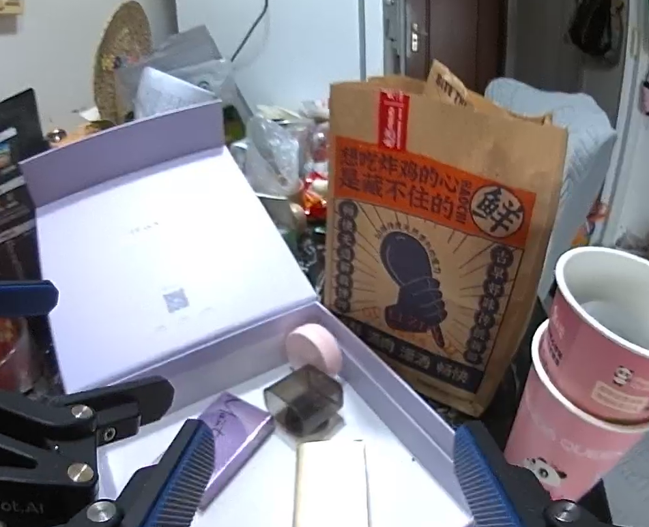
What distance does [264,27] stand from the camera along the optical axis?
87.1 centimetres

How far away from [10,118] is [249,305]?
1.055ft

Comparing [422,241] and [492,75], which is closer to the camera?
[422,241]

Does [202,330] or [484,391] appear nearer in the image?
[484,391]

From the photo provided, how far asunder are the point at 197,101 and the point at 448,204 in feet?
1.369

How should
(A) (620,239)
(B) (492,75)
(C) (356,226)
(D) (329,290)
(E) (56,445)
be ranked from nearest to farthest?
(E) (56,445), (C) (356,226), (D) (329,290), (A) (620,239), (B) (492,75)

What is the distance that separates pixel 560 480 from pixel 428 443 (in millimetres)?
96

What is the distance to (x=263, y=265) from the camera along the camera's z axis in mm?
359

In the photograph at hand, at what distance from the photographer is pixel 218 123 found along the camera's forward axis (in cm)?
42.7

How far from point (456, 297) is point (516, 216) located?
7.4 centimetres

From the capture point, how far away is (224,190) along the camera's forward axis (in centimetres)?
40.5

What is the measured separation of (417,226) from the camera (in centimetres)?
27.0

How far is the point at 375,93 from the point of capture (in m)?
0.241

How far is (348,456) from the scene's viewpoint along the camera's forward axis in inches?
9.39

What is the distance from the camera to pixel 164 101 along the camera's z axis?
1.708 feet

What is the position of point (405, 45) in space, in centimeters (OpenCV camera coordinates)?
(67.4, -190.9, 325.1)

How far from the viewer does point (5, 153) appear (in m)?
0.330

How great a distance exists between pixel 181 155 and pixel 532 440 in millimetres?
411

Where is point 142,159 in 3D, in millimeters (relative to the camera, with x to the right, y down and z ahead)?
(-188, -112, 402)

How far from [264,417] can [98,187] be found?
0.933ft

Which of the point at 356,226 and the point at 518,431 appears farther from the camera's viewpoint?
the point at 356,226

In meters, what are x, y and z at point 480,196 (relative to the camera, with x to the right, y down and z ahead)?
(0.089, -0.040, 0.230)

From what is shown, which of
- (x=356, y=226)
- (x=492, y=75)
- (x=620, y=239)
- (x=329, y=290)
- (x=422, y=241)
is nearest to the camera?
(x=422, y=241)
